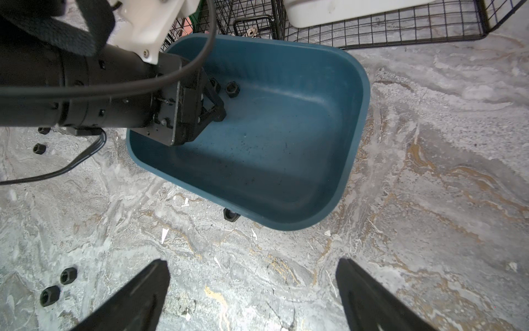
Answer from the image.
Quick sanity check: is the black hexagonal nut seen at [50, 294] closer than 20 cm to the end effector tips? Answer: no
